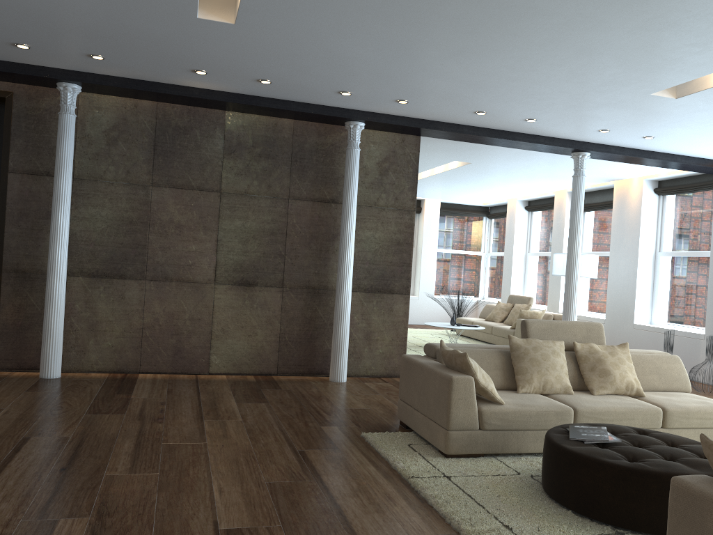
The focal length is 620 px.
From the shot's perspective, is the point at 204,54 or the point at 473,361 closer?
the point at 473,361

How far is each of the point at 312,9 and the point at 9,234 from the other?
405 cm

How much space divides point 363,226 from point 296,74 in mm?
2137

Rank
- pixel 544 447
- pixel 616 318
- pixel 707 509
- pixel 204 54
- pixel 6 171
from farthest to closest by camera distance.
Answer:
pixel 616 318 > pixel 6 171 > pixel 204 54 > pixel 544 447 > pixel 707 509

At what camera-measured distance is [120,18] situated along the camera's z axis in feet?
14.9

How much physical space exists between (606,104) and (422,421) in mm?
3543

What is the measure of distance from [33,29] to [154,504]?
3856 mm

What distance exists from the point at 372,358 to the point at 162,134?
3.43 m

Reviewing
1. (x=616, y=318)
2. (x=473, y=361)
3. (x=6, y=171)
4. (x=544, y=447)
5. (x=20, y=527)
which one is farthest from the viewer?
(x=616, y=318)

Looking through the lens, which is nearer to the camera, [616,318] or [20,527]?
[20,527]

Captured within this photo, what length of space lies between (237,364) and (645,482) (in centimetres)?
464

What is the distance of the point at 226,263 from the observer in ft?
22.3

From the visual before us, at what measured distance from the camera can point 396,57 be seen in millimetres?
4976

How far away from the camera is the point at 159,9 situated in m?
4.32

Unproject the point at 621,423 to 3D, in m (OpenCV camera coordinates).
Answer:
(1.97, 1.16, 4.60)

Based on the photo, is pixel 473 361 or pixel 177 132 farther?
pixel 177 132

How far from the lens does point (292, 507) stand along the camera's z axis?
327 centimetres

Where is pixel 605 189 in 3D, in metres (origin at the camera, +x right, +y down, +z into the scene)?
(4.53, -1.41, 11.23)

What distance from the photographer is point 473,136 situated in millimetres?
7203

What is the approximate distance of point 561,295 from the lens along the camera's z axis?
11.9m

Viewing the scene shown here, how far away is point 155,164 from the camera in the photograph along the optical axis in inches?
259

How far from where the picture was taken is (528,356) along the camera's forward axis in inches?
194

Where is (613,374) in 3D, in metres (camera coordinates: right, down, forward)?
(2.08, 0.87, 5.00)
